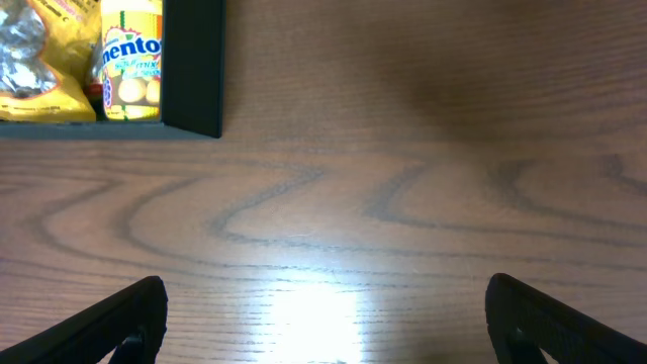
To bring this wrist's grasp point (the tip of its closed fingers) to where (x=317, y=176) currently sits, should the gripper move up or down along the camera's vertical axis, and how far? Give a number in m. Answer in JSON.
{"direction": "up", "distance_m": 0.038}

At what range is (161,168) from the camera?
0.298 metres

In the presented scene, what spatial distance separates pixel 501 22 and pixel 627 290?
0.220 meters

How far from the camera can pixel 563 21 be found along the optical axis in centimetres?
24.6

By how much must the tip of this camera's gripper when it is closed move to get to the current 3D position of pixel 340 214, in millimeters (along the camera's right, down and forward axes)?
(16, -7, 177)

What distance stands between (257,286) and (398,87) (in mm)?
205

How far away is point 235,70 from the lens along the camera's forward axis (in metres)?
0.288

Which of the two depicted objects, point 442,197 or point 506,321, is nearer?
point 506,321

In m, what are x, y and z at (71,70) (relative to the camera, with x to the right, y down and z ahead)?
(-0.213, -0.095, 0.278)

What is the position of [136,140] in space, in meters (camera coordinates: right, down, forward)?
(-0.170, -0.038, 0.303)

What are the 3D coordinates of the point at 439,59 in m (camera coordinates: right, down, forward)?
(0.095, -0.097, 0.260)

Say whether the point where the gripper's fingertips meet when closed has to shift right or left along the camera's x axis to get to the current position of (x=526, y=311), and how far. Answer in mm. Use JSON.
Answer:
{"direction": "right", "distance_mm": 47}

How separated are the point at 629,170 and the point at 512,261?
10.6 cm

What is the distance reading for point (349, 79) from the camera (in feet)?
0.891

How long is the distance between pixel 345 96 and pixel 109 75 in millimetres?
171

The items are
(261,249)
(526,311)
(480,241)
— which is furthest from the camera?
(261,249)

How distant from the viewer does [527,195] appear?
248mm

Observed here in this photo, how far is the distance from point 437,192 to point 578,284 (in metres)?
0.122

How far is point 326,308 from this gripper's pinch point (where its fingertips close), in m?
0.192

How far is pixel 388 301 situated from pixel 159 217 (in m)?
0.215

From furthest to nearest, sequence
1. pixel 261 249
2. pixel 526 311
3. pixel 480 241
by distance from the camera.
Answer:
pixel 261 249 → pixel 480 241 → pixel 526 311

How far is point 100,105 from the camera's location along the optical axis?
0.287 metres

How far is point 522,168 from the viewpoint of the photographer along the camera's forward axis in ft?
0.818

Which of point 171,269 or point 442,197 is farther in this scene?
point 171,269

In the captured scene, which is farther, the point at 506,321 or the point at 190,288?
the point at 190,288

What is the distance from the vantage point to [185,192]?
11.58 inches

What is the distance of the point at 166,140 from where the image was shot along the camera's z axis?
0.977 feet
